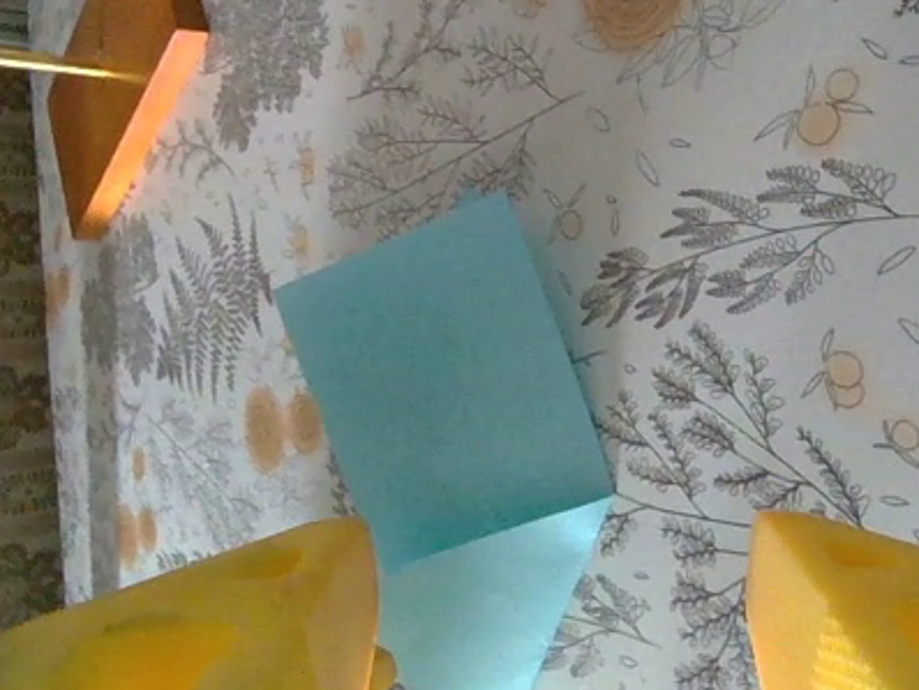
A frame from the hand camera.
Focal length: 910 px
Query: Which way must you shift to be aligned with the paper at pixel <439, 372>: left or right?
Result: left
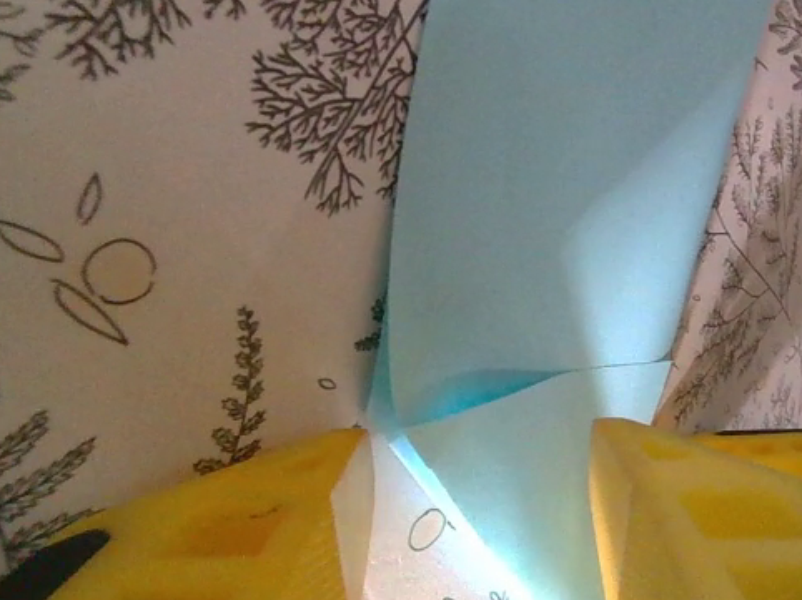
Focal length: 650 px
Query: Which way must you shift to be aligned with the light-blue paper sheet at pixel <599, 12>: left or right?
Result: right
